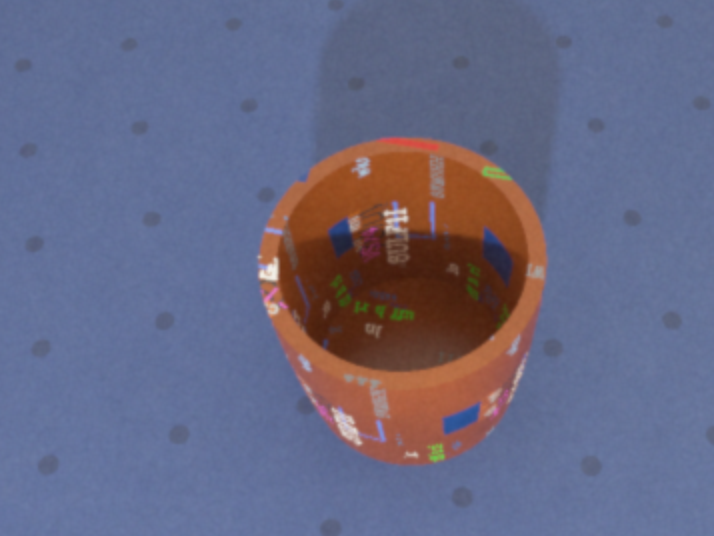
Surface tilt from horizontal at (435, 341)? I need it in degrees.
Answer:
around 0°
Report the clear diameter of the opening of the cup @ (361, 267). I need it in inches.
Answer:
around 2.4 inches
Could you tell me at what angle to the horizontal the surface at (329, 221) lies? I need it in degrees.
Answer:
around 88°
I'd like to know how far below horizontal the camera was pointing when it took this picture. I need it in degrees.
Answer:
around 61°
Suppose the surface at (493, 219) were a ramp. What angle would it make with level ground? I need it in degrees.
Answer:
around 88°
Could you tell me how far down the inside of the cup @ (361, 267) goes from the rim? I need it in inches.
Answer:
around 2.5 inches
